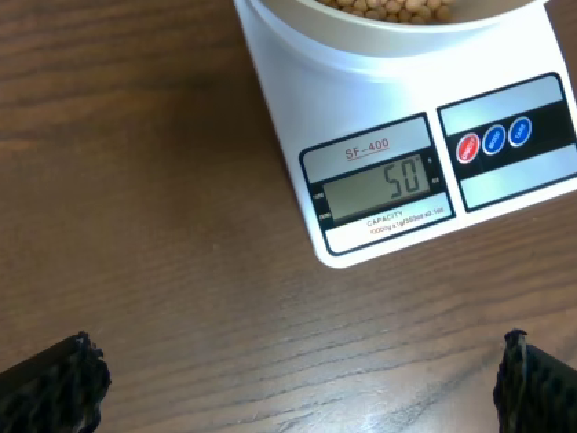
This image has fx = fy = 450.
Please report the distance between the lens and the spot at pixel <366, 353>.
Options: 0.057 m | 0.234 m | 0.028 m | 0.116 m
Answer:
0.234 m
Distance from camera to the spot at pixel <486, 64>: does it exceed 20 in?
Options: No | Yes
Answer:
No
